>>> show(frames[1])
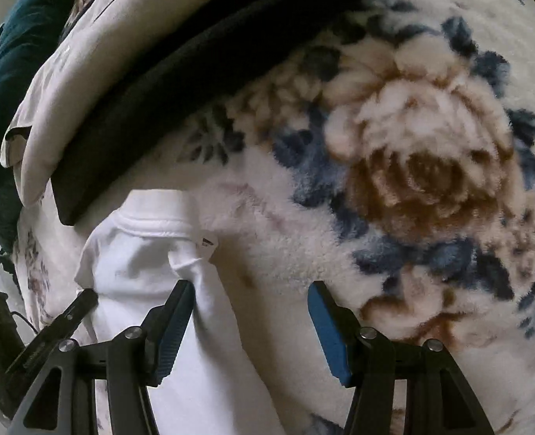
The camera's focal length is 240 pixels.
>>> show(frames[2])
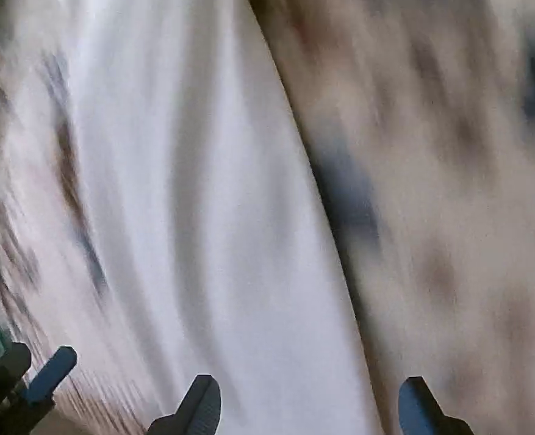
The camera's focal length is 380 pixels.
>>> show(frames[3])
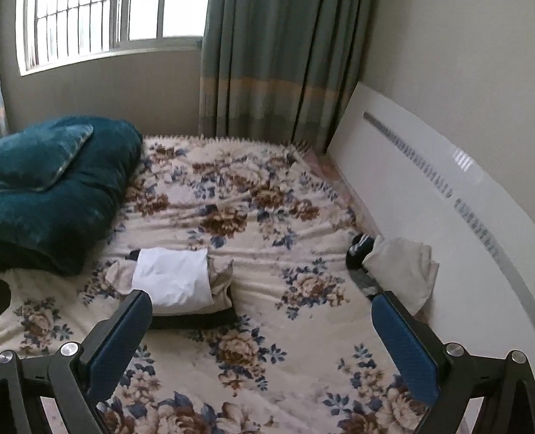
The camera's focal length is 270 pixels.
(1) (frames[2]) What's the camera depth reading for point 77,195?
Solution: 367 mm.
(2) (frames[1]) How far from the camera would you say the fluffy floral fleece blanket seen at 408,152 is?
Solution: 87 mm.
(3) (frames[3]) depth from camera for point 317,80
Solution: 1245 mm.
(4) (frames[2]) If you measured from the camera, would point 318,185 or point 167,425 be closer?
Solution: Point 167,425.
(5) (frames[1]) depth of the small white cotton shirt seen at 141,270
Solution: 123 mm.
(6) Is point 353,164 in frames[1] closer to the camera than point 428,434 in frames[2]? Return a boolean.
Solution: False
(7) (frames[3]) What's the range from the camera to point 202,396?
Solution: 470 mm.
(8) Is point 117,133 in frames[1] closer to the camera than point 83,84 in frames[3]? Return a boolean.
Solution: True
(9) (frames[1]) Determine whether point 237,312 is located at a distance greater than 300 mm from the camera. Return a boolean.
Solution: False
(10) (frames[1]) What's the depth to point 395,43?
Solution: 82 mm.
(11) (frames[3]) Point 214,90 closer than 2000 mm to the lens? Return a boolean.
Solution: True
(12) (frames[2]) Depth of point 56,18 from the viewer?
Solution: 371 mm.
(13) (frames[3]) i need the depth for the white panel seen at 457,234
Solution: 657 mm.
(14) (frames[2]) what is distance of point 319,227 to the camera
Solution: 173 mm.
